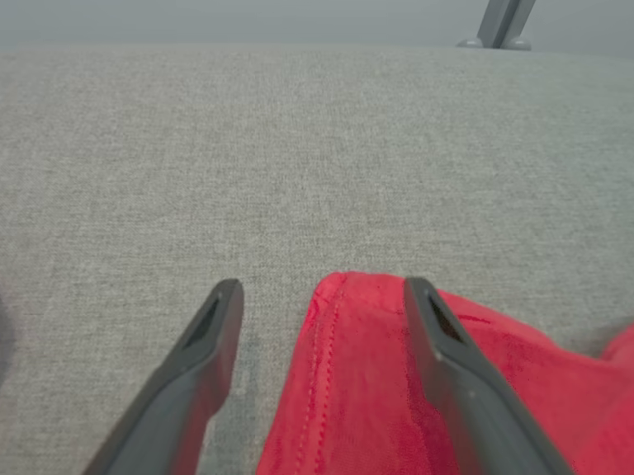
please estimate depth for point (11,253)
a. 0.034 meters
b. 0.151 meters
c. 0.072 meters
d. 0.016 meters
b
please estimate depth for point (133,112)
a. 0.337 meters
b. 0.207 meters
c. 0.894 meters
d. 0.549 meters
b
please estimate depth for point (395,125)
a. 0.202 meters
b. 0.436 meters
a
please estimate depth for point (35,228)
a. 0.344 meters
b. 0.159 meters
b
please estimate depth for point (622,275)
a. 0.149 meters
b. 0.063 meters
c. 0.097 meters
a
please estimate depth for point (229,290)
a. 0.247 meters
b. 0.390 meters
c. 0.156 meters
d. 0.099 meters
d
